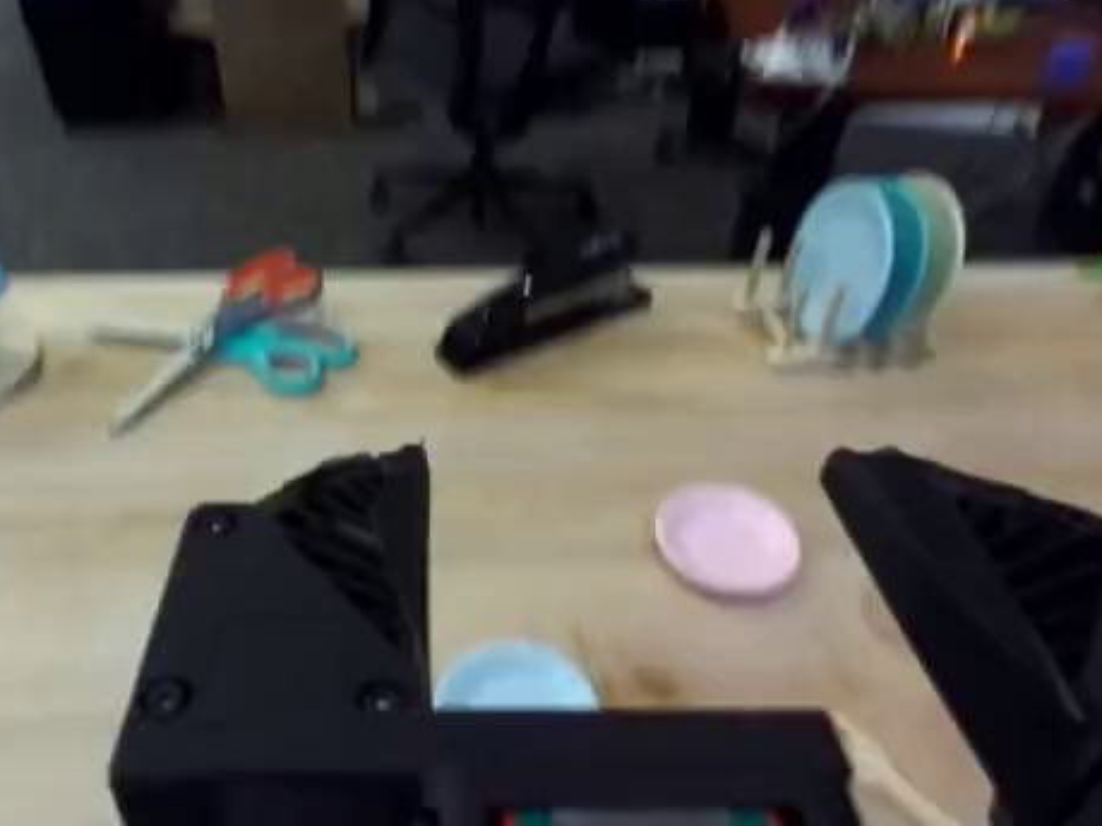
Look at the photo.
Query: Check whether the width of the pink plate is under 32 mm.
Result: no
